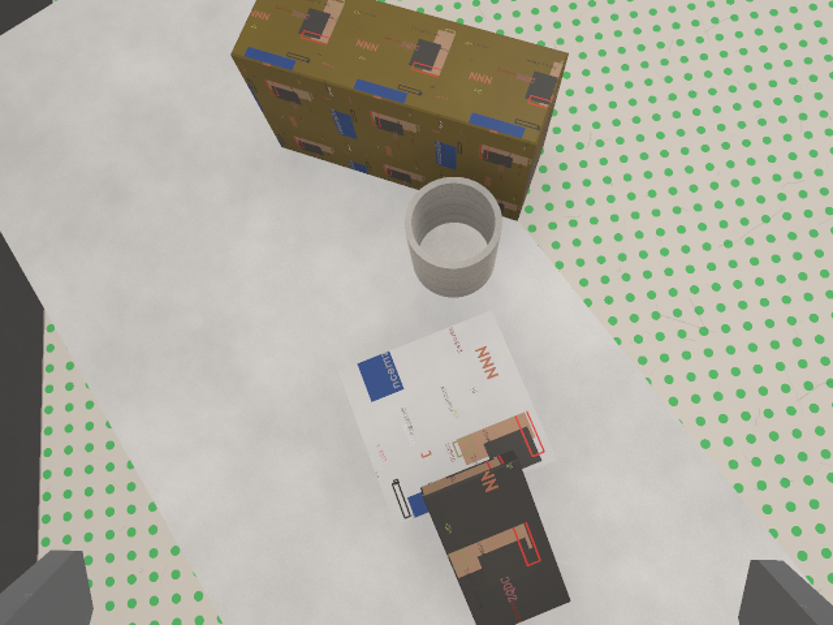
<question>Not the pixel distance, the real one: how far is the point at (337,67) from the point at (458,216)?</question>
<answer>about 0.10 meters</answer>
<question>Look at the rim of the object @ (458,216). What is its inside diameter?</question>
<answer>about 0.04 meters</answer>
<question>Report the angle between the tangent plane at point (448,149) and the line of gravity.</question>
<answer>about 0°</answer>
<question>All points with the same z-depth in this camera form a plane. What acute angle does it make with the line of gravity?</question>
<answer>about 76°</answer>
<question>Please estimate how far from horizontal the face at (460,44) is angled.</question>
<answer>about 0°</answer>
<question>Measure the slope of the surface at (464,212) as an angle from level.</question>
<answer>about 90°</answer>
